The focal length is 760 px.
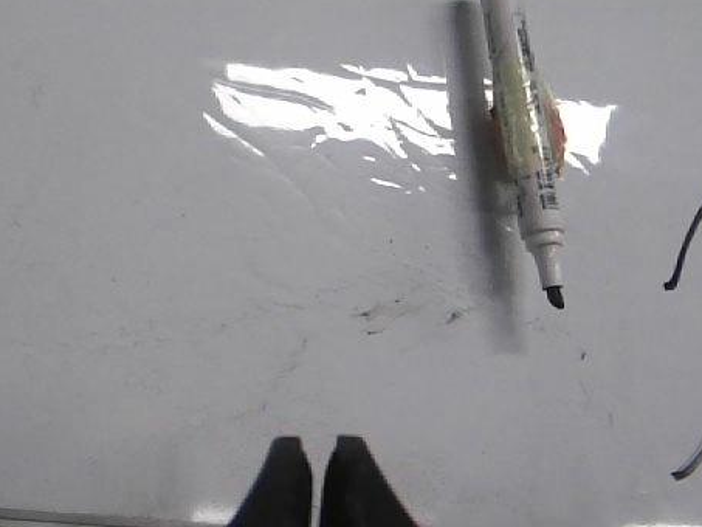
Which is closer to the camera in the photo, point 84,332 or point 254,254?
point 84,332

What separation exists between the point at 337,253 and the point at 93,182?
82 mm

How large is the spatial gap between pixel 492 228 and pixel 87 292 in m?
0.143

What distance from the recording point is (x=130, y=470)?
0.716ft

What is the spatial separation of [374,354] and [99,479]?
3.67 inches

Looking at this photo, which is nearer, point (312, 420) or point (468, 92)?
point (312, 420)

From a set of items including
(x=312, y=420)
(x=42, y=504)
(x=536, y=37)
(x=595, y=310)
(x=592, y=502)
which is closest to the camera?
(x=42, y=504)

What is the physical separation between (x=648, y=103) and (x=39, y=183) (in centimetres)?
23.8

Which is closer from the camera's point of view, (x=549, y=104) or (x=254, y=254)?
(x=254, y=254)

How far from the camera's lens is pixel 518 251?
11.10 inches

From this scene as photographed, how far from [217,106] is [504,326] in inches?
4.95

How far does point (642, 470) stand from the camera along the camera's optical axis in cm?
27.1

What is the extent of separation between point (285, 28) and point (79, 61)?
0.074 meters

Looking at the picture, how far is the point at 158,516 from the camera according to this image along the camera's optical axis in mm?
217

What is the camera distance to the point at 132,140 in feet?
0.816

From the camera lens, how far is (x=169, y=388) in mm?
229

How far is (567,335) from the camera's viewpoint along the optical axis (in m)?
0.277

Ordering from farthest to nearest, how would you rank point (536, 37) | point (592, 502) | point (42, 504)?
point (536, 37)
point (592, 502)
point (42, 504)

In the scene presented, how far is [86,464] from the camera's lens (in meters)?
0.215

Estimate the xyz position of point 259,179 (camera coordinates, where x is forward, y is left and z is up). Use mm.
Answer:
(259, 31, 29)

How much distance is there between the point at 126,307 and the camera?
23.2 cm

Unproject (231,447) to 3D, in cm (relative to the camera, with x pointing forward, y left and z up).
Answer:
(22.9, 3.6, -5.6)

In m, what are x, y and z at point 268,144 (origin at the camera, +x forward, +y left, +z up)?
(0.263, 0.028, 0.041)
